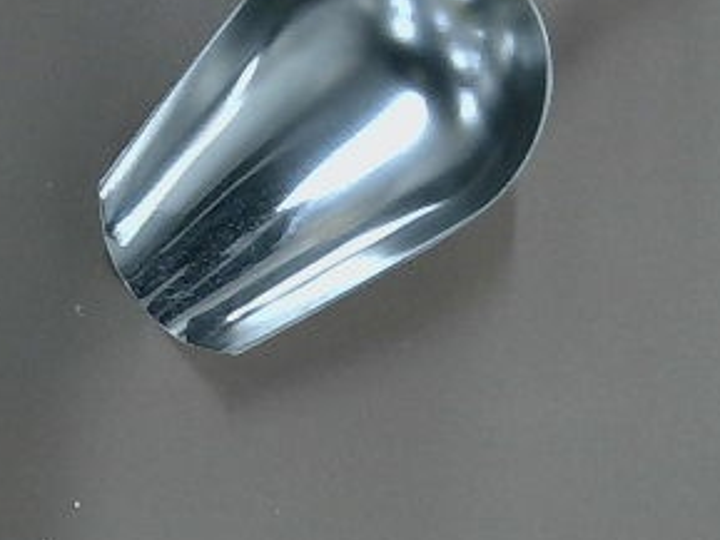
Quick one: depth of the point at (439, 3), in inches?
14.0 inches
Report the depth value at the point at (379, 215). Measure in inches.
13.9 inches
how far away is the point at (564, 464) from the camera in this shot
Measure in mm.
376 millimeters
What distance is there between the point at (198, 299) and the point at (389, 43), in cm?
9.7 centimeters
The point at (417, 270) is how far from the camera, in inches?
14.9 inches
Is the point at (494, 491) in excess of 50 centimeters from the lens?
no
